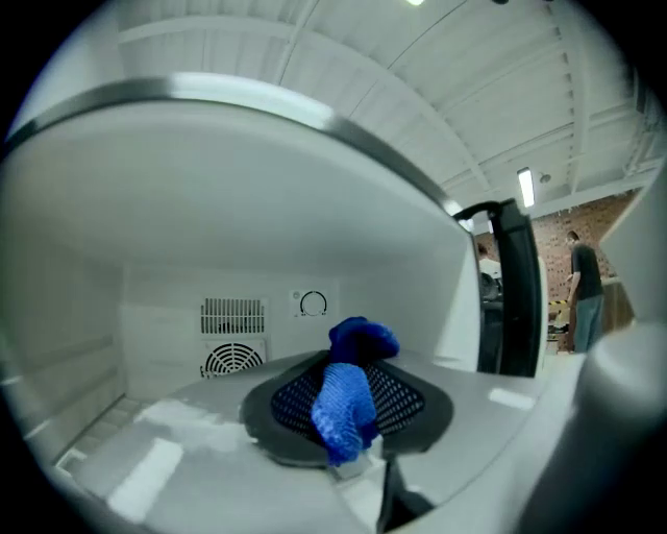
Operator: Give the depth of pixel [444, 143] relative to the camera. [centimeters]
Robot: 136.6 cm
Operator: In this image, which is closer: pixel [332, 200] or pixel [215, 331]?
Robot: pixel [332, 200]
Operator: What's the distance from my viewpoint to pixel [379, 225], in centimeters?
Robot: 8.9 cm
Operator: How far into the scene is pixel [235, 282], counting from the camera, in centimeters?
Robot: 19.6 cm
Operator: Distance of pixel [294, 378] from camera < 20 cm?
Robot: yes
Operator: I want to know how far pixel [215, 331] is from pixel [235, 282]. [centimeters]
Robot: 7.3 cm
